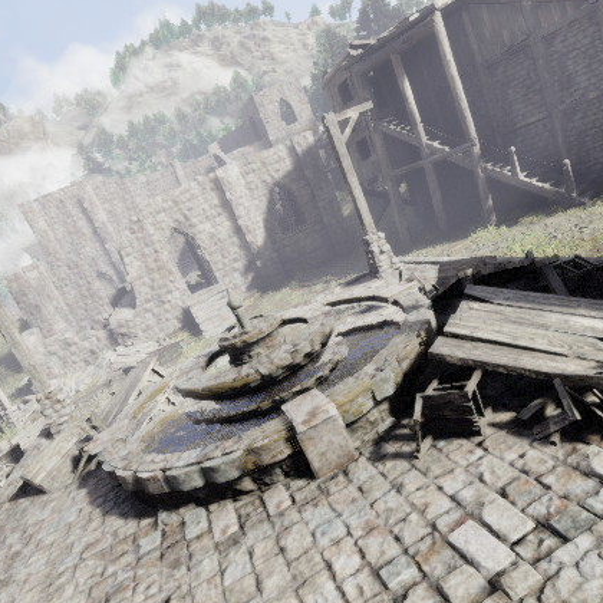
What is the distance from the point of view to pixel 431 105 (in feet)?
76.2

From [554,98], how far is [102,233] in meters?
38.3

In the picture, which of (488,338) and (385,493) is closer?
(385,493)

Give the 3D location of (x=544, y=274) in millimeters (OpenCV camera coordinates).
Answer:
(3644, -374, 6888)

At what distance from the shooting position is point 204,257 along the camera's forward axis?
27.8m

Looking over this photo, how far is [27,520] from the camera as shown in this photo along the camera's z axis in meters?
7.69

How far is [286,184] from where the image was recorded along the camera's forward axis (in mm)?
28689

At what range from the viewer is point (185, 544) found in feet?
17.2

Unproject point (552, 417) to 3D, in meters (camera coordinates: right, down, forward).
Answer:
(2.48, 1.15, 4.43)

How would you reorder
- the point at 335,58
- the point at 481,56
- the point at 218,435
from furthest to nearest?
1. the point at 335,58
2. the point at 481,56
3. the point at 218,435

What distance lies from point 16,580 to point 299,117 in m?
53.4

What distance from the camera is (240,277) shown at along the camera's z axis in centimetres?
2851

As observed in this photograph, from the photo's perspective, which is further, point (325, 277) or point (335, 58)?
point (335, 58)

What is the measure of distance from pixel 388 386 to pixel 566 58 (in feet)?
62.4

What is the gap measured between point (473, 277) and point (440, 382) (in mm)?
2175

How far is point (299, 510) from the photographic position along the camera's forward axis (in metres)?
4.98

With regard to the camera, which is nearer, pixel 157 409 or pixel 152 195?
pixel 157 409

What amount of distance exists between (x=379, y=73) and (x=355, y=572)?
24.7m

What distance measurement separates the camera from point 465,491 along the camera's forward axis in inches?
167

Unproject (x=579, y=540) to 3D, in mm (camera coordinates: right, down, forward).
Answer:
(2024, 1745, 3182)

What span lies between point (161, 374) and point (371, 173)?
1779 cm

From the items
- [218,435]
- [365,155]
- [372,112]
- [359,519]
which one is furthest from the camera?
[365,155]

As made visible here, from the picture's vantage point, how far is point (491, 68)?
2076cm
